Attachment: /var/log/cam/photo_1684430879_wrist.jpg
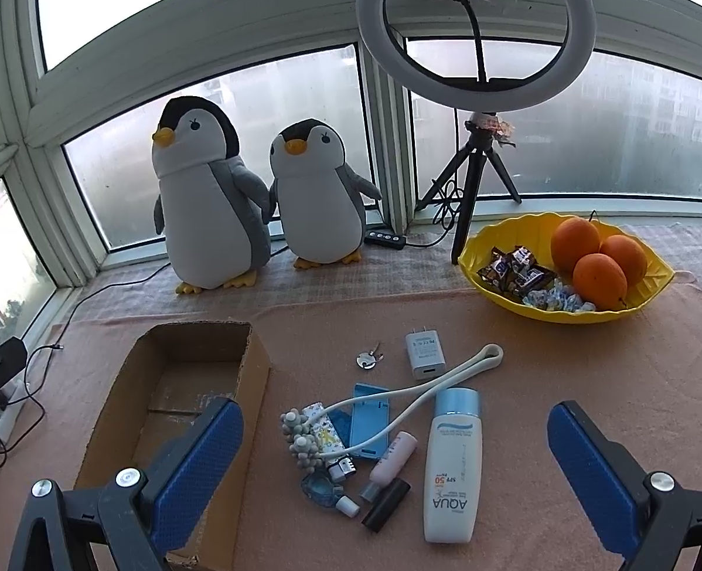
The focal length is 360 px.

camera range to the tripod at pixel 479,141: 0.44 metres
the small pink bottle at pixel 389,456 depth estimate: 0.29 metres
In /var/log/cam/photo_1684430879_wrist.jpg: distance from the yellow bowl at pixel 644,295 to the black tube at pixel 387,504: 0.41 metres
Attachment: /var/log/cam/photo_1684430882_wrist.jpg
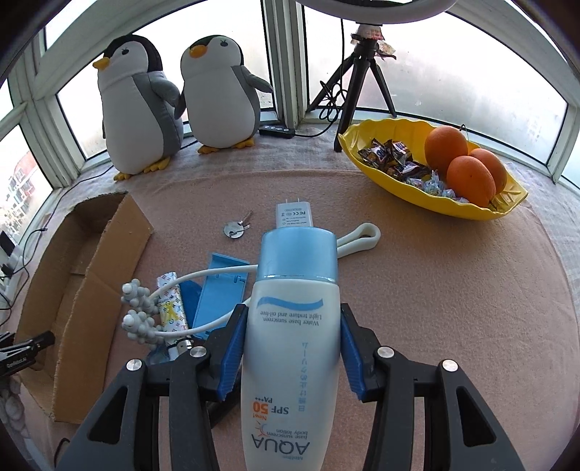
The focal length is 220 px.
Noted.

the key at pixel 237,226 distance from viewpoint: 0.23 metres
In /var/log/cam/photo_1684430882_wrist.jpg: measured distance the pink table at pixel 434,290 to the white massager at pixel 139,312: 0.25 metres
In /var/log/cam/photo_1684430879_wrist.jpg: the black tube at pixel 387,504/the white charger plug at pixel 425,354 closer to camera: The black tube
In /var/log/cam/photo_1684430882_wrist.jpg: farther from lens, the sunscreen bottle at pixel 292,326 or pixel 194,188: Pixel 194,188
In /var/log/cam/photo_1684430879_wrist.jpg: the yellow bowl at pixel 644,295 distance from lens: 0.36 metres
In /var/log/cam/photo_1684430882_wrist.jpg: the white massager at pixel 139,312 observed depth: 0.13 metres
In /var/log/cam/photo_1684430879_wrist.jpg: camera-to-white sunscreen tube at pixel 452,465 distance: 0.26 metres
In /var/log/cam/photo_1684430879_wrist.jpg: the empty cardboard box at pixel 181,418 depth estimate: 0.37 metres
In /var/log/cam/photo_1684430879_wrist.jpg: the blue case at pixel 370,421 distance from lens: 0.33 metres
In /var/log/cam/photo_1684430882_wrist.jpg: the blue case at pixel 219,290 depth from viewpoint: 0.18 metres
